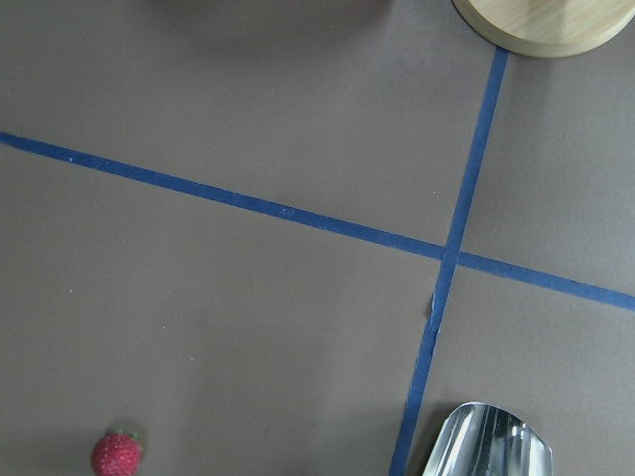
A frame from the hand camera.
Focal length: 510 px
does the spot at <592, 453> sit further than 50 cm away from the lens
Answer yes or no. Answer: no
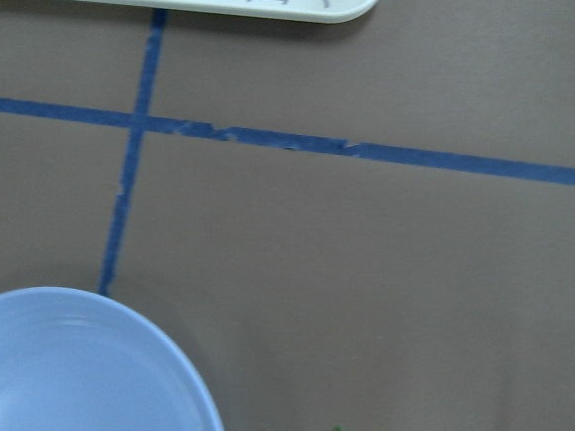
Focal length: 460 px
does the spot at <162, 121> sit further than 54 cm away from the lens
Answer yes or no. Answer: no
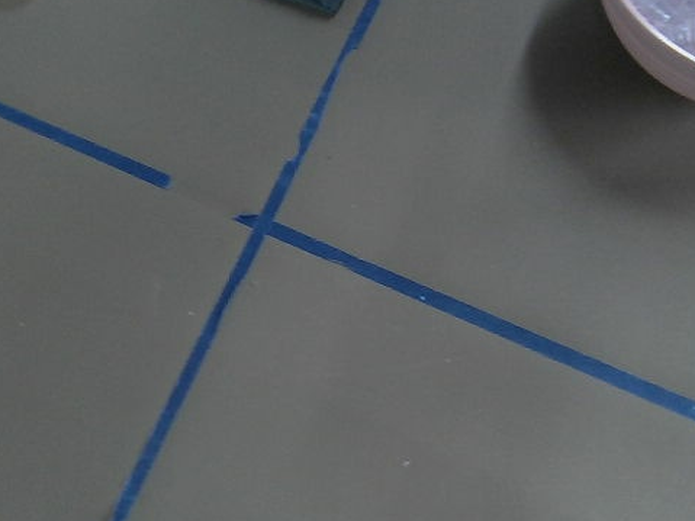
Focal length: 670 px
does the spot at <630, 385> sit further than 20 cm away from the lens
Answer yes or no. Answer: yes
